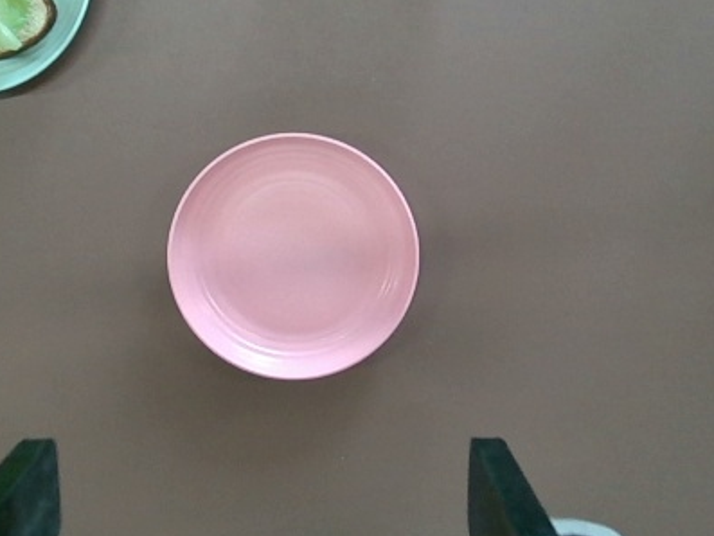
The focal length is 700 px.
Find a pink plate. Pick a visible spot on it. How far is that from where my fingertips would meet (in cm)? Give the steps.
Where the fingertips would meet: at (265, 454), depth ≈ 16.4 cm
Pink plate: at (294, 247), depth ≈ 56.9 cm
Forward = object depth − fingertip depth = 56.9 − 16.4 = 40.5 cm
Right of the fingertips ≈ -0.2 cm
Down from the fingertips ≈ -1.7 cm
Distance = √(forward² + right² + down²) = √(40.5² + (-0.2)² + (-1.7)²) = 40.5 cm
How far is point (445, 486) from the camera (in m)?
0.60
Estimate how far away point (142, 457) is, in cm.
59.3
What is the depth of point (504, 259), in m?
0.57
